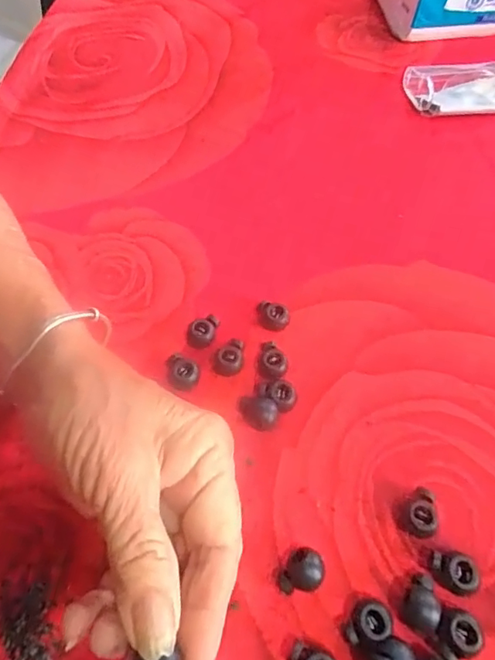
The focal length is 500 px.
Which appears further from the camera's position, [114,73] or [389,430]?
[114,73]

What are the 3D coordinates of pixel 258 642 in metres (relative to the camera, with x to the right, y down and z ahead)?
(0.004, 0.122, 0.226)

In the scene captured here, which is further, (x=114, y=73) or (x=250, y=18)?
(x=250, y=18)

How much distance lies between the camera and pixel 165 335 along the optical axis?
11.20 inches

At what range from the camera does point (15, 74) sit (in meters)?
0.374

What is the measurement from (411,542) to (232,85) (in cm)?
33.6

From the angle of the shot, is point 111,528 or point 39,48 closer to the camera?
point 111,528

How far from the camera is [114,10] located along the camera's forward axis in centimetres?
42.7

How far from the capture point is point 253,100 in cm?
37.8

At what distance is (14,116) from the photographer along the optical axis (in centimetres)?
35.6

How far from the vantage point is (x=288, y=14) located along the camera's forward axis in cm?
43.0

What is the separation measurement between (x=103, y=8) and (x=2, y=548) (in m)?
0.444

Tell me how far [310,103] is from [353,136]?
5.0 cm

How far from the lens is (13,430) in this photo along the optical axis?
10.10 inches

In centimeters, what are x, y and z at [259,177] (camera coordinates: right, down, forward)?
(0.8, -10.9, 34.3)

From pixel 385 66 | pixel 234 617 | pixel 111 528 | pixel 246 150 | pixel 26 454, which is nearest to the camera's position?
pixel 111 528

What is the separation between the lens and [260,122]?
36.7cm

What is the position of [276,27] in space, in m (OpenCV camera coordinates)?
(0.027, -0.278, 0.421)

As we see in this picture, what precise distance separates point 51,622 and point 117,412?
0.095m

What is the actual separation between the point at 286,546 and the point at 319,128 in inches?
10.87

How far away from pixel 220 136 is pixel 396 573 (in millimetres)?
289

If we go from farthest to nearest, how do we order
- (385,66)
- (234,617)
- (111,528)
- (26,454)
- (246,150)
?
(385,66), (246,150), (26,454), (234,617), (111,528)

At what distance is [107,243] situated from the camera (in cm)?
30.9
